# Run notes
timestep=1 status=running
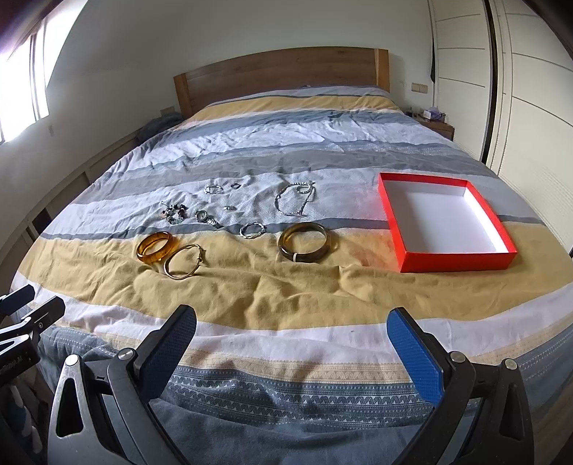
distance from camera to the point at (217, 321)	23.1 cm
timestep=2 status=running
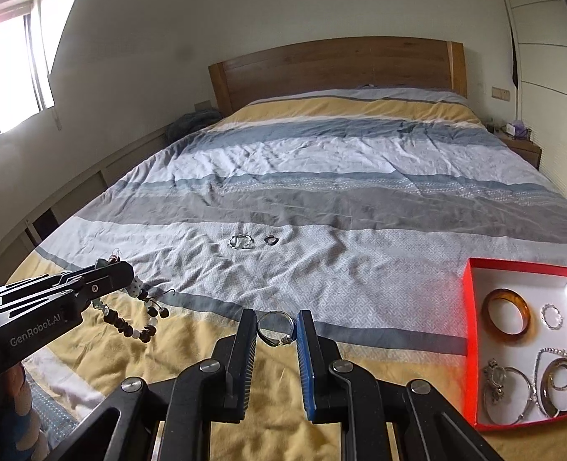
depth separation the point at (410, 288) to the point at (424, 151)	38.7 cm
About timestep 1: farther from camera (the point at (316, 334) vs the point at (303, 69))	the point at (303, 69)
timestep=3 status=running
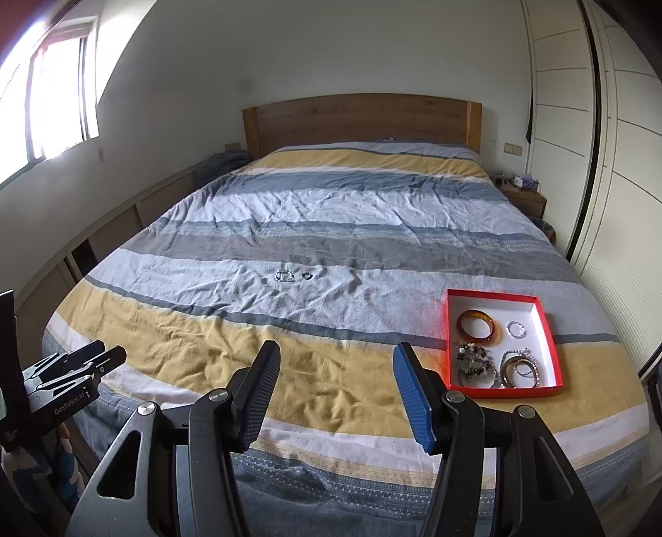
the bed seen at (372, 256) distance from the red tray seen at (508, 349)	37.5 cm
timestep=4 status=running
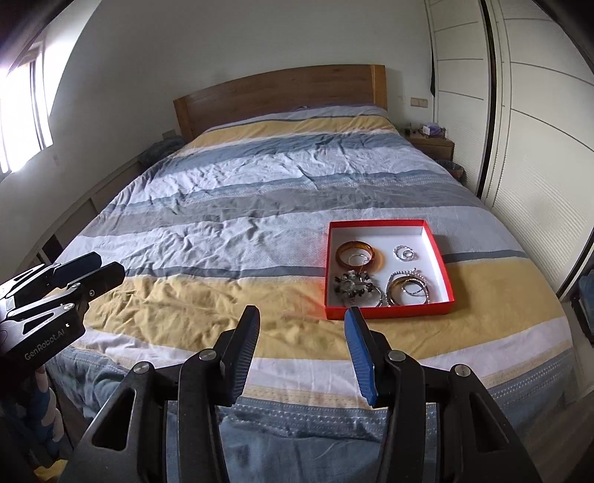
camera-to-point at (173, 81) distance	141.1 cm
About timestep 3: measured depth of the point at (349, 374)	36.9 cm
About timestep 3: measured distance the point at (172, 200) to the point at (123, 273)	131.8 cm
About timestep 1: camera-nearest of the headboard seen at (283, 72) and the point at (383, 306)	the point at (383, 306)
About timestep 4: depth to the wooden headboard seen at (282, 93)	152.7 cm
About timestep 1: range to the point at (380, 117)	101.2 cm
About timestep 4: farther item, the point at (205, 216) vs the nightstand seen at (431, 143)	the nightstand seen at (431, 143)
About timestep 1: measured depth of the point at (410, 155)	53.0 cm
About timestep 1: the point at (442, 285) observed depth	22.6 cm
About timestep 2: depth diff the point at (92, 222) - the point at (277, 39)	-81.5 cm
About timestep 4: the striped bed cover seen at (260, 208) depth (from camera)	62.3 cm
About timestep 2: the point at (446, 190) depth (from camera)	46.5 cm
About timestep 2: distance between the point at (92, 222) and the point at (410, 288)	85.4 cm
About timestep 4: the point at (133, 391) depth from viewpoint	5.1 cm
